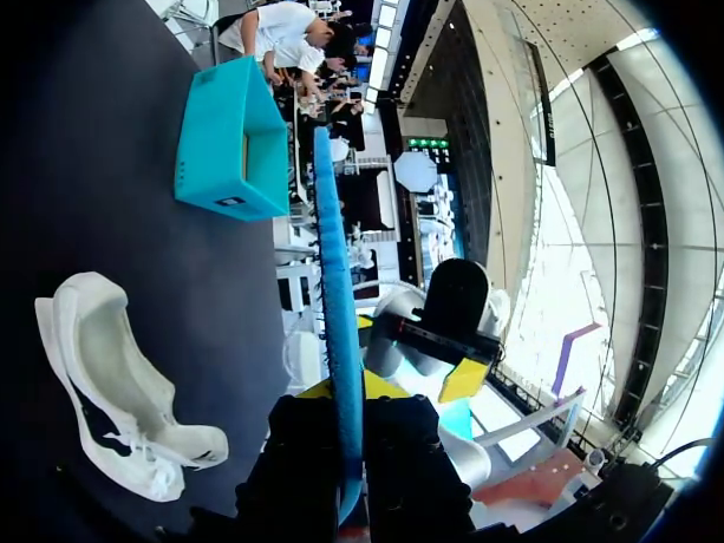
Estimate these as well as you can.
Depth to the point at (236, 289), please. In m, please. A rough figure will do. About 0.60 m.
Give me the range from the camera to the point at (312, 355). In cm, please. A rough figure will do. About 175 cm.
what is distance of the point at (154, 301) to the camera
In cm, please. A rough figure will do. About 28 cm.
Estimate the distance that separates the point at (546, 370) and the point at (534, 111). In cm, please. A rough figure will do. About 552 cm.
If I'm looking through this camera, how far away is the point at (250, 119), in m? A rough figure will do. About 0.58 m.
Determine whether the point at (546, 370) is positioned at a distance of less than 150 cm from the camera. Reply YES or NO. NO.
